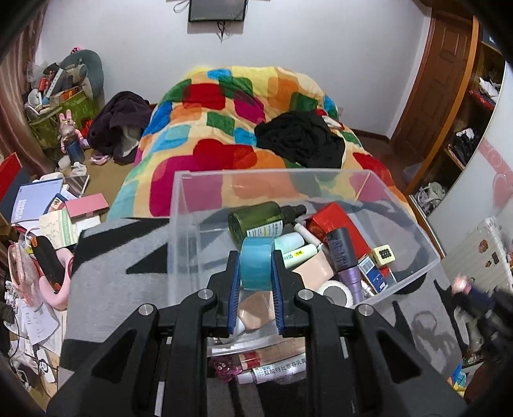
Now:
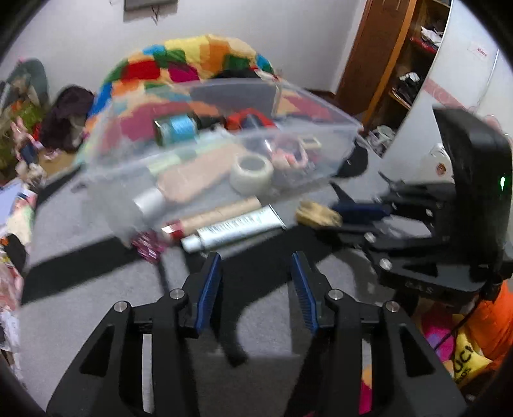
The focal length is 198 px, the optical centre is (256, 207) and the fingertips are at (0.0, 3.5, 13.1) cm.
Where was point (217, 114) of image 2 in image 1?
[297, 199]
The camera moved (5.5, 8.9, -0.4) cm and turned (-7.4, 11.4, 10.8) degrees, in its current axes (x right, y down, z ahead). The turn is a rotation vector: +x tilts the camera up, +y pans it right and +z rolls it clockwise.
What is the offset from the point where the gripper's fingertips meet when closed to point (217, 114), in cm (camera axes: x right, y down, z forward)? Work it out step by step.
In image 1: (297, 199)
Lens distortion: too large to triangulate
Depth ≈ 25.5 cm
Right of the camera ≈ -5.6 cm
Down from the camera ≈ -13.2 cm
From the fingertips = (right, down, depth) - fingertips = (-5.6, -13.2, 25.5) - (0.0, 3.5, 13.1) = (-5.6, -16.7, 12.4) cm
Is that point where the fingertips would close? no
